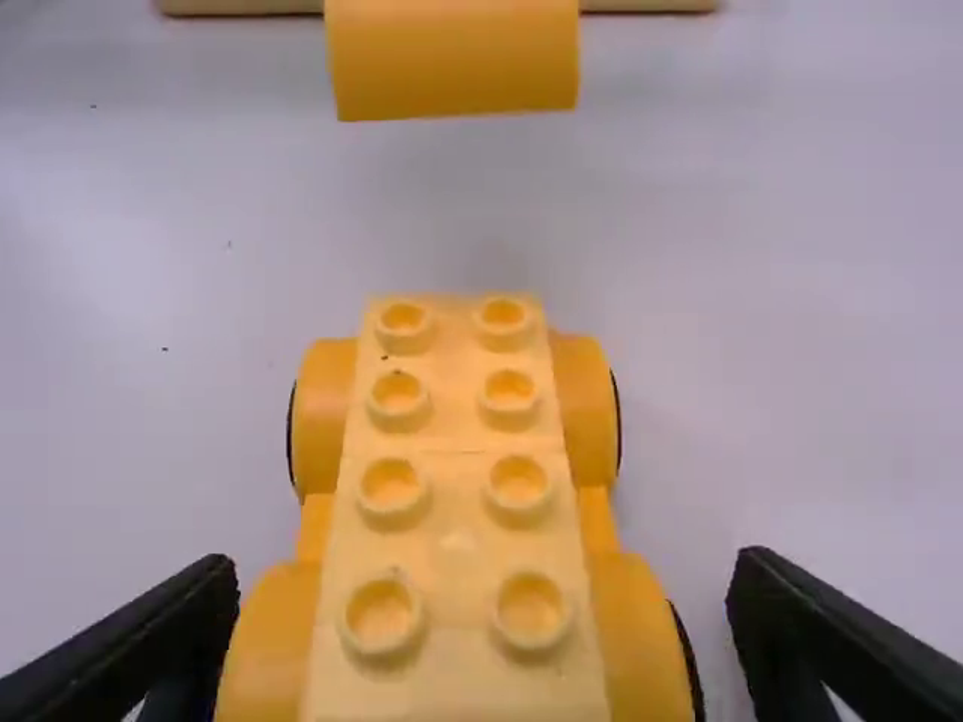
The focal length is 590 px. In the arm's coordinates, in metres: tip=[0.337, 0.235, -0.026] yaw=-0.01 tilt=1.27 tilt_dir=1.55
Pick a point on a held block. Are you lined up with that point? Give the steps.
Held block: at (456, 564)
Spot straight below the gripper: (487, 584)
Error right in the image: about -0.004 m
Error up in the image: about -0.010 m (measured parallel to the ground, though from here the point appears above the landing spot)
Image right, in the arm's axes = (cos(yaw), sin(yaw)) = (cos(-0.01), sin(-0.01)) = (1.000, -0.010)
Image up, in the arm's axes = (-sin(yaw), cos(yaw)) = (0.010, 1.000)
Move = error right * image right + error up * image up = -0.004 * (1.000, -0.010) + (-0.010) * (0.010, 1.000) = (-0.004, -0.010) m
Target = tip + move = (0.337, 0.235) + (-0.004, -0.010) = (0.333, 0.225) m
Length of the move = sqrt((-0.004)^2 + (-0.010)^2) = 0.011 m
Lined up (within 0.02 m)? 0.011 < 0.02, so yes
